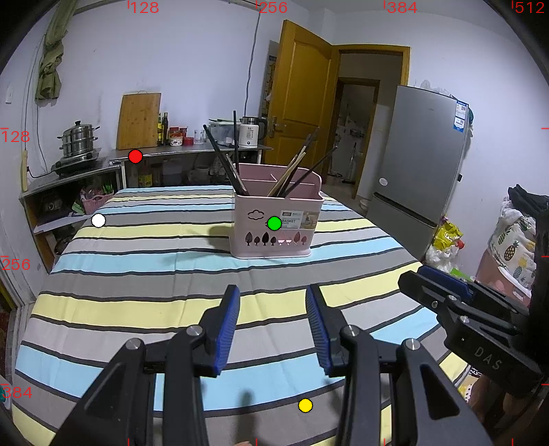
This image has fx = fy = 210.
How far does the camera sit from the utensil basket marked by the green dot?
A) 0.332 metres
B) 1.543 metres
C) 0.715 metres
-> A) 0.332 metres
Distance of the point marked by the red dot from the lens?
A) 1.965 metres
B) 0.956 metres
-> B) 0.956 metres
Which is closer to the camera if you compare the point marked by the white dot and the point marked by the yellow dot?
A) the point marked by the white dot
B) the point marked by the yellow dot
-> B) the point marked by the yellow dot
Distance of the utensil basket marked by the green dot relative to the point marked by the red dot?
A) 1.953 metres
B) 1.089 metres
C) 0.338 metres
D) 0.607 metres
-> B) 1.089 metres
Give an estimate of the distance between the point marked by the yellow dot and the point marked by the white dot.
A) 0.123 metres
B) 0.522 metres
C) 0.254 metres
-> B) 0.522 metres
